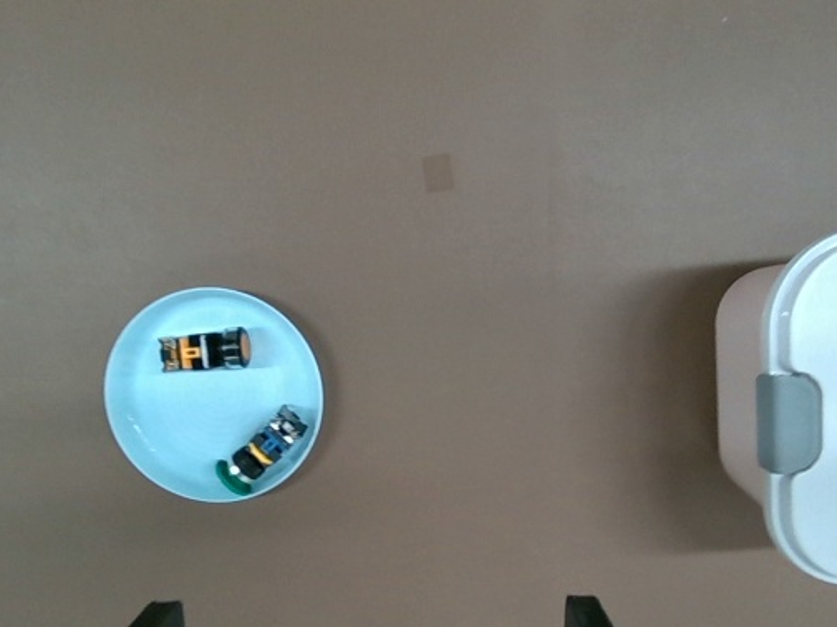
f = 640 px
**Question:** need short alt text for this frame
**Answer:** Two small switch-like parts on a plate

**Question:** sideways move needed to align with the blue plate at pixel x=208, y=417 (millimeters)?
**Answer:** Roughly 176 mm to the left for the blue plate at pixel x=208, y=417.

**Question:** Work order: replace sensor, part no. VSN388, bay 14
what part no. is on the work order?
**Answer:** The part number is VSN388.

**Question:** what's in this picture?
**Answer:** A light blue plate holding two small black cylindrical parts sits on a brown surface, with a white-lidded container at the right edge and two dark gripper tips at the bottom.

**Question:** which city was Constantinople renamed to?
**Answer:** Constantinople is now called Istanbul.

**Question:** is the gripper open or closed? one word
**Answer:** Open

